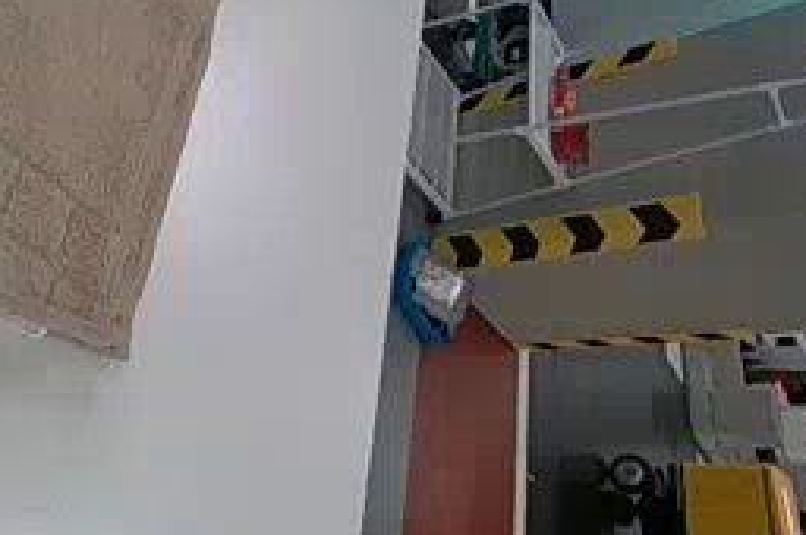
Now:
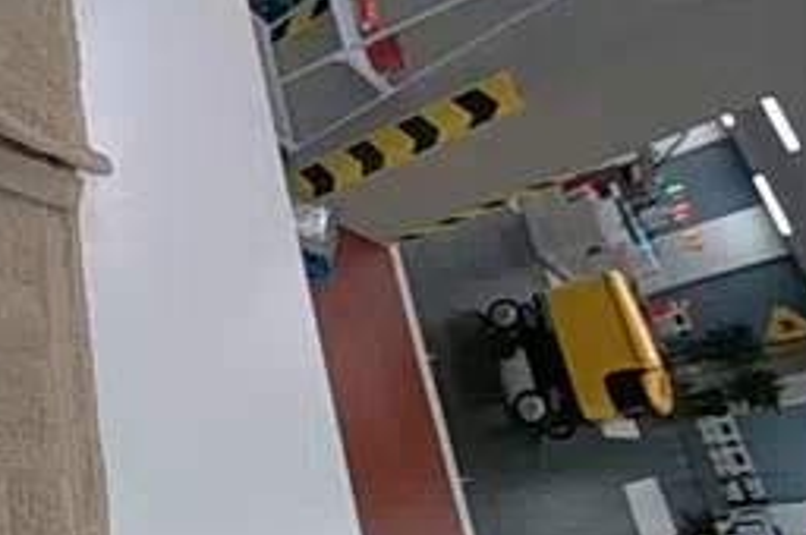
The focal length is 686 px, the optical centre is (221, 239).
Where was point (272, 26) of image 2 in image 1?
[463, 97]
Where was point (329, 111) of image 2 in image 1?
[496, 186]
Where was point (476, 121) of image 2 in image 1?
[650, 237]
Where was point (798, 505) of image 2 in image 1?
out of view
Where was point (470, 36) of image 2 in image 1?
[669, 150]
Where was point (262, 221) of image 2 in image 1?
[376, 120]
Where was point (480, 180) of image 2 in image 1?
[639, 310]
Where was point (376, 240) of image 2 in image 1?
[505, 336]
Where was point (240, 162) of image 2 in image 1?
[373, 67]
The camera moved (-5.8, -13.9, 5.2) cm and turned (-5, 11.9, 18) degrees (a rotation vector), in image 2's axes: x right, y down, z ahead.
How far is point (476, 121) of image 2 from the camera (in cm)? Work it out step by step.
In image 1: (650, 237)
Lens distortion: small
With the camera's turn undone = (650, 237) rotated by (5, -11.9, -18) degrees = (450, 80)
Shift in y = 80 − 121 = -41 px
Pixels from centre = 80 − 239 = -159 px
Depth = (focal length × move down − pixels from centre × move ahead) ÷ shift = (686 × (-13.9) − (-159) × 5.2) ÷ (-41) = (-9535.4 − (-826.8)) ÷ (-41) = -8708.6 ÷ (-41) = 212.4 cm
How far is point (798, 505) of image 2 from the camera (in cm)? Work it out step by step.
In image 1: out of view, so can't triangulate
Depth ≈ 1054.5 cm
